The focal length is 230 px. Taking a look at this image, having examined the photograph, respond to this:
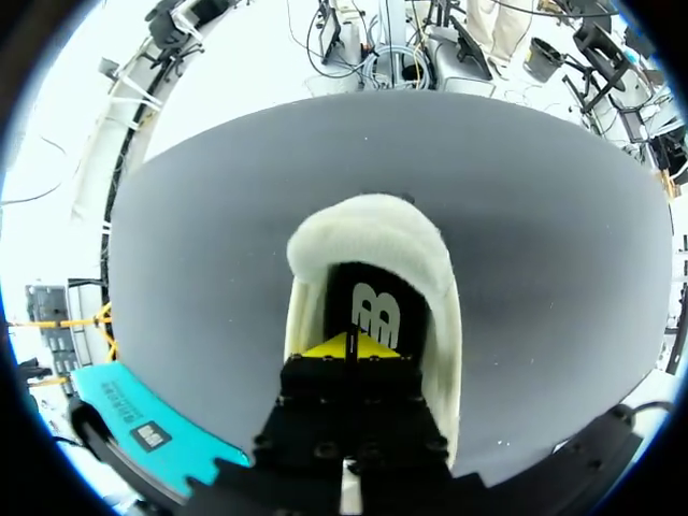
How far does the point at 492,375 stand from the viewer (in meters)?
0.141

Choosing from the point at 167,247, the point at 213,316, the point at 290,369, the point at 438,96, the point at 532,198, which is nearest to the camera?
the point at 290,369

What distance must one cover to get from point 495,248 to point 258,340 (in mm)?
213

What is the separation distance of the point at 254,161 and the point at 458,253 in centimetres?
20.1

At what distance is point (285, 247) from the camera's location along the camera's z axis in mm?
183

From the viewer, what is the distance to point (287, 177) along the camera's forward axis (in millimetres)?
187

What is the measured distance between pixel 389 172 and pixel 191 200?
21.8 centimetres

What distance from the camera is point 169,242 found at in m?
0.216

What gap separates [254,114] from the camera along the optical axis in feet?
0.668

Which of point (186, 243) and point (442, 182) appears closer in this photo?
point (442, 182)

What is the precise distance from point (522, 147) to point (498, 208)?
75 millimetres

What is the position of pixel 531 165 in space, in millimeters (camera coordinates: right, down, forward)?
(168, -81, 145)

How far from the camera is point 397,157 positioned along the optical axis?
170 millimetres

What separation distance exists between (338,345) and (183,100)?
1606 millimetres

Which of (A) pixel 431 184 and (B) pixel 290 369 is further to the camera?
(A) pixel 431 184

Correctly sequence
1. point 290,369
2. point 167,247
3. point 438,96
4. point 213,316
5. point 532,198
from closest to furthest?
1. point 290,369
2. point 532,198
3. point 438,96
4. point 213,316
5. point 167,247

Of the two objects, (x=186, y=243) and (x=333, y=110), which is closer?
(x=333, y=110)

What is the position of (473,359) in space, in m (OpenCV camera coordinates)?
(0.100, 0.084, 0.147)

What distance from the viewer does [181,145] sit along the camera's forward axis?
23.0 cm

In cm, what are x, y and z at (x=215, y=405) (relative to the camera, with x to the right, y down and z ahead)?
(-15.9, 18.2, 19.0)

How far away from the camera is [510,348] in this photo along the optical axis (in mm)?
140

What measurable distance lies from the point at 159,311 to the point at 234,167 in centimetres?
21.3

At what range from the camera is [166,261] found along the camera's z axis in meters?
0.216
